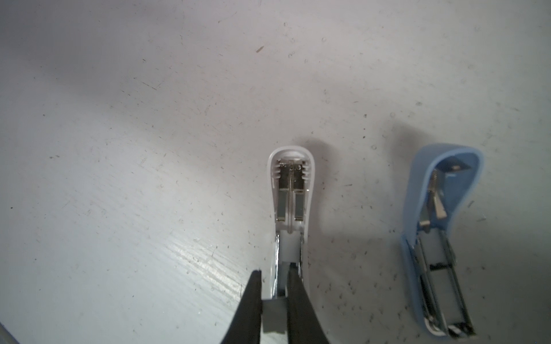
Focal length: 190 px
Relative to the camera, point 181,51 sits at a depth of 0.180 meters.
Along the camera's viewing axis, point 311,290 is 0.132 meters out.
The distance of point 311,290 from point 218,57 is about 0.193 meters.
